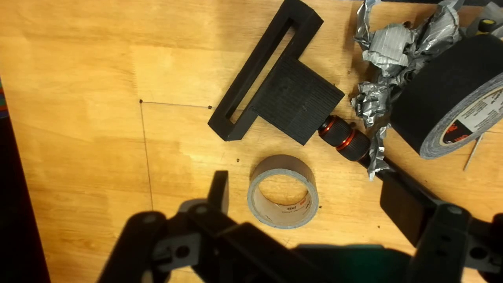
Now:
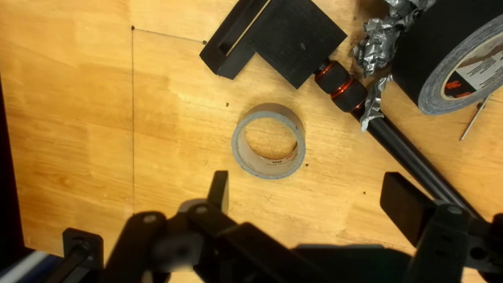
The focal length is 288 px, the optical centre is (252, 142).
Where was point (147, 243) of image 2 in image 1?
on the gripper
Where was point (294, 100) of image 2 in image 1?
[301, 150]
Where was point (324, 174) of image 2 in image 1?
[338, 213]
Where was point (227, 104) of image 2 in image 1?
[237, 160]
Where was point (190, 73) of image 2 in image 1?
[199, 135]
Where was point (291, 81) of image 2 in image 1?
[297, 139]
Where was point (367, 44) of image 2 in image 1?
[364, 100]
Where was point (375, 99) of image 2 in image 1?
[378, 148]
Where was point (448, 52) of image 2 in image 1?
[442, 116]
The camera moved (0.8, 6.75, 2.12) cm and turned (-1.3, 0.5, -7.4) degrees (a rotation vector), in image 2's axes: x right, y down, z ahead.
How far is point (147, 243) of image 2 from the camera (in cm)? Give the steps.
In image 1: it moves with the camera, so can't triangulate
Depth by eye ≈ 9.4 cm
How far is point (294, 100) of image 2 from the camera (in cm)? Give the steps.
In image 1: (301, 150)
Lens distortion: small
Corrected for the turn = (301, 150) rotated by (1.3, -0.5, 7.4) degrees = (297, 150)
Parallax in y = 150 − 100 = 50 px
Pixels from centre = 150 − 142 = 8 px
Depth = (focal length × move down − pixels from centre × move ahead) / parallax = (288 × 6.75 − 8 × 2.12) / 50 = (1944 − 16.96) / 50 = 1927.04 / 50 = 38.5 cm
